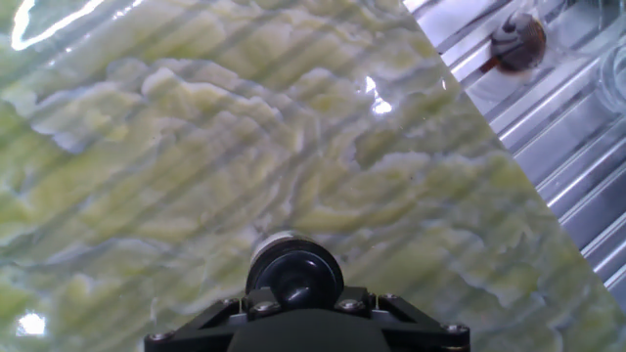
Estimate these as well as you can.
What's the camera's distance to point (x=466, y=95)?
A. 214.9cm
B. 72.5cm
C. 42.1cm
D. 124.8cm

C.

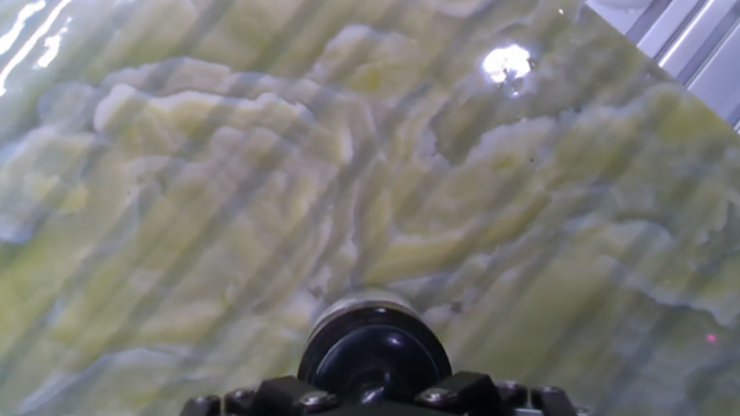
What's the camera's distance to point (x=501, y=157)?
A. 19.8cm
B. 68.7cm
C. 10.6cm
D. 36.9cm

D.

